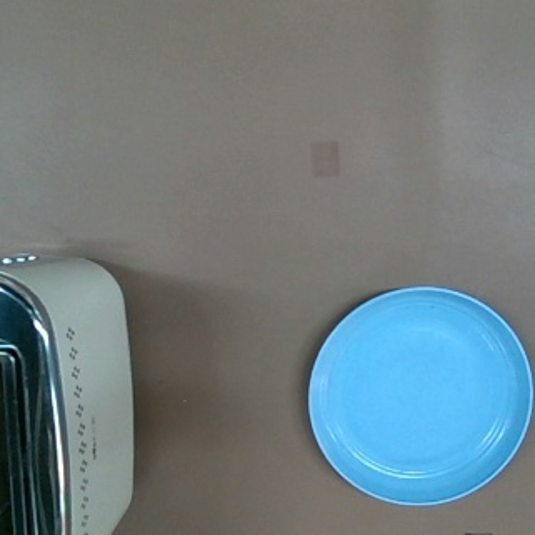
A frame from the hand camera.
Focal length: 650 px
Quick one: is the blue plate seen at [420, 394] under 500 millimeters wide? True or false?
true

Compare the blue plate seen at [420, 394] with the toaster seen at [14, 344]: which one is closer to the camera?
the toaster

